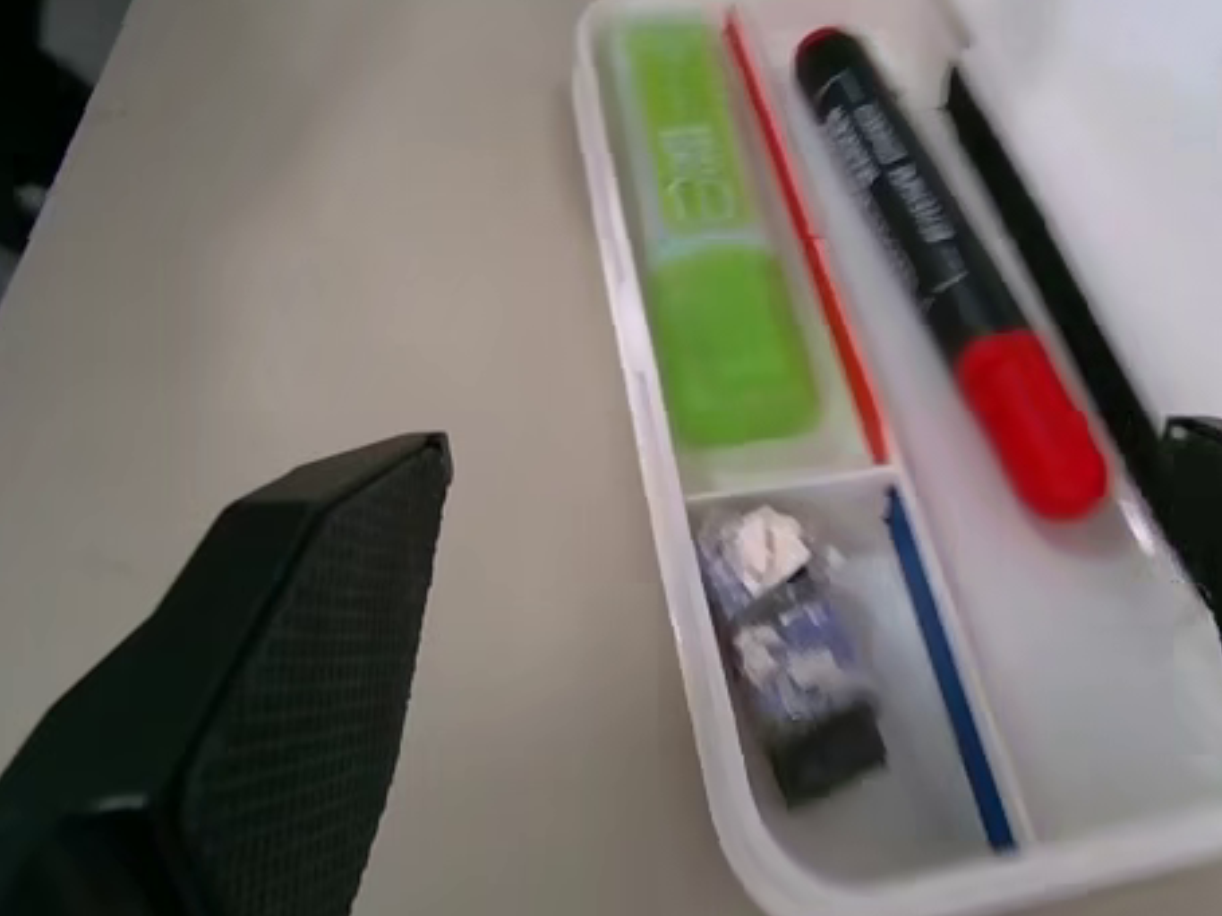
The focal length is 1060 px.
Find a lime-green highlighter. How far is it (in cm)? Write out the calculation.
Location: (723, 321)
Opposite edges: (641, 244), (759, 217)
Apparent size = √((759 − 641)² + (244 − 217)²) = 121 px
True size ≈ 2.6 cm
Distance from the camera = focal length × true size / apparent size = 1060 × 2.6 / 121 = 22.8 cm
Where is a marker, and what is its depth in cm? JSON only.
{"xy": [992, 347], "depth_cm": 20.2}
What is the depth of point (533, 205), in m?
0.236
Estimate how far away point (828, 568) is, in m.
0.179
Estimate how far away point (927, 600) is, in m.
0.176
